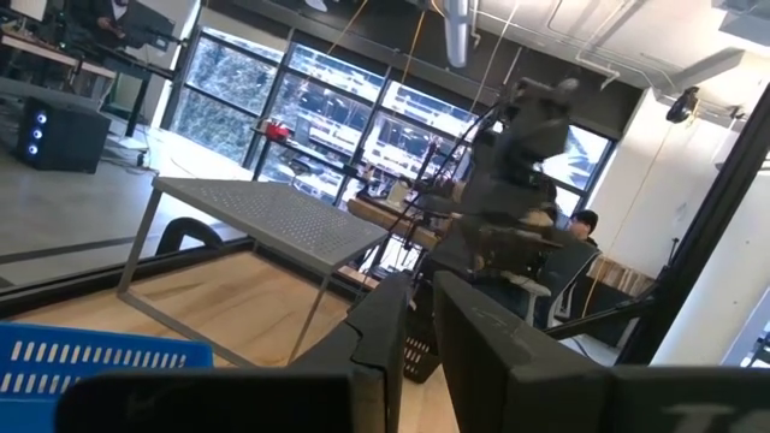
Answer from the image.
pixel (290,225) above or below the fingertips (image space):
Above.
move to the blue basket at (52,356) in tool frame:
26.6 cm to the left; 14.3 cm down; 14.3 cm forward.
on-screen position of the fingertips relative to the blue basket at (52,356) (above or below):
Above.
